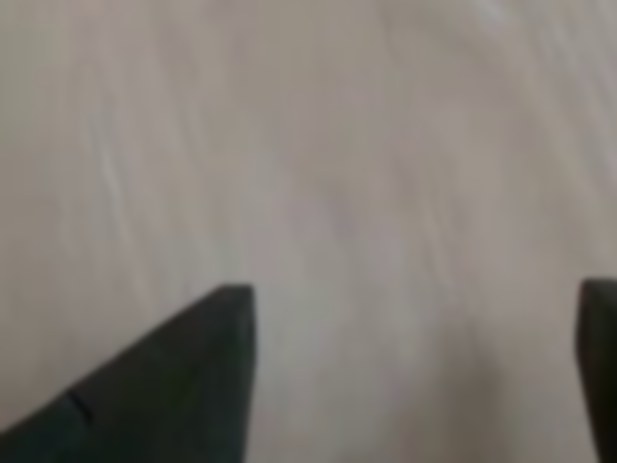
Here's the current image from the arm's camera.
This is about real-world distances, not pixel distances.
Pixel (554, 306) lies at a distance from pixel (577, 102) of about 3.4 cm.
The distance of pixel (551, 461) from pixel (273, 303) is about 4.5 cm.
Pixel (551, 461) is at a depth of 12.1 cm.
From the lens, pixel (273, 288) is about 11.9 cm away.
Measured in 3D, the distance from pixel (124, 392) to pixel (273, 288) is 4.4 cm.
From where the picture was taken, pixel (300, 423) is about 11.5 cm away.
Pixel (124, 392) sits 7.6 cm from the camera.
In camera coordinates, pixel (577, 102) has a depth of 13.7 cm.
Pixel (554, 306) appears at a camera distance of 12.7 cm.
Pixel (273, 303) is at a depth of 11.8 cm.
